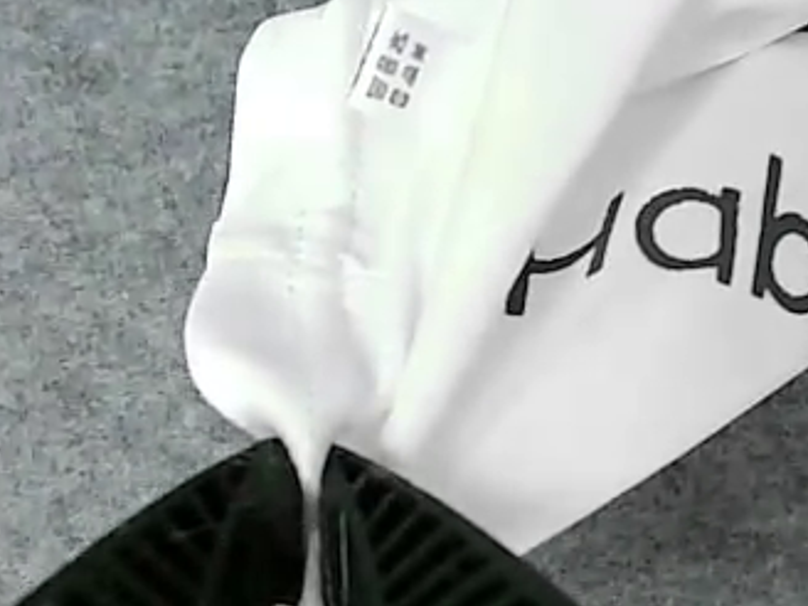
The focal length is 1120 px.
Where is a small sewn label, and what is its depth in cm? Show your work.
Location: (400, 55)
Edge pixels: (380, 108), (417, 19)
Size in the image = sqrt((417 - 380)^2 + (108 - 19)^2) = 96 px
Physical size ≈ 1.5 cm
Distance = focal length * physical size / size in the image = 1120 * 1.5 / 96 = 17.5 cm
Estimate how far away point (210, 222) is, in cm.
22.7
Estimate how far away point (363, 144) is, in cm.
16.7
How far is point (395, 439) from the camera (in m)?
0.156
